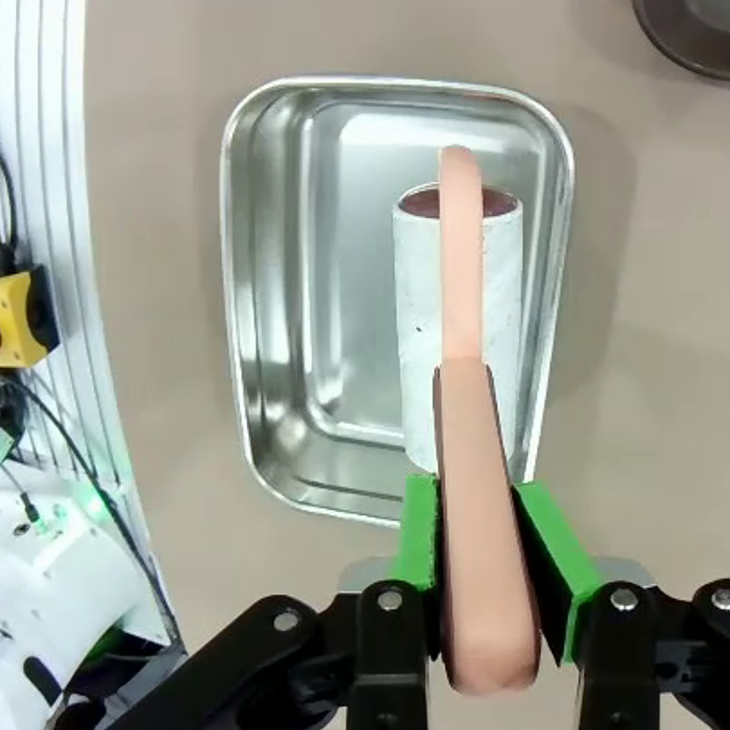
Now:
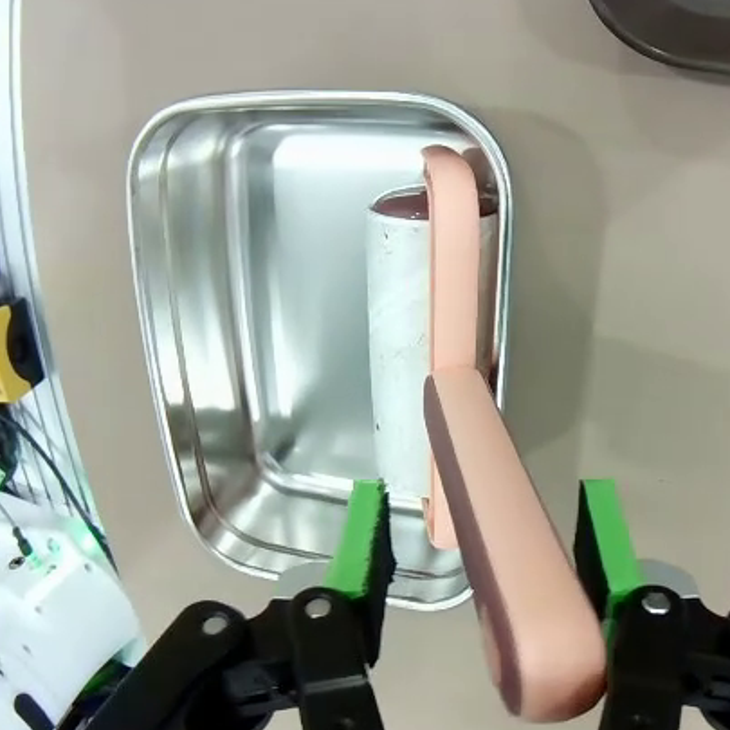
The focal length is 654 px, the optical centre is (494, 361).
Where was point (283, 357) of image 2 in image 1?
[337, 316]
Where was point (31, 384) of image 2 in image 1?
[47, 350]
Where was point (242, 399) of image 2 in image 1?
[298, 353]
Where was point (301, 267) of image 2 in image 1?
[360, 233]
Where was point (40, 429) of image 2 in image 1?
[51, 395]
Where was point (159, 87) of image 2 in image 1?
[230, 64]
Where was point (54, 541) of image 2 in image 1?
[61, 507]
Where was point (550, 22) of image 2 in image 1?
[594, 30]
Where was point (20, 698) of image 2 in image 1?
[29, 661]
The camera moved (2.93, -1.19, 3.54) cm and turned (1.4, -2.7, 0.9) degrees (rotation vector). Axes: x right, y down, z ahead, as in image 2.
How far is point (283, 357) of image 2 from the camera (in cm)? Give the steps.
Same point in image 1: (337, 316)
Lens distortion: small
Corrected for the turn = (337, 316) rotated by (-1.4, 2.7, -0.9) degrees = (369, 335)
Disparity in x = 369 - 283 = 86 px
Pixels from centre = 369 - 494 = -125 px
Depth = (focal length * move right - pixels from centre * move ahead) / disparity = (654 * 2.93 - (-125) * 3.54) / 86 = (1916.22 - (-442.5)) / 86 = 2358.72 / 86 = 27.4 cm
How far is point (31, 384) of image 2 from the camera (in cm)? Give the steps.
Same point in image 1: (47, 350)
Lens distortion: too large to triangulate
Depth: about 46.8 cm
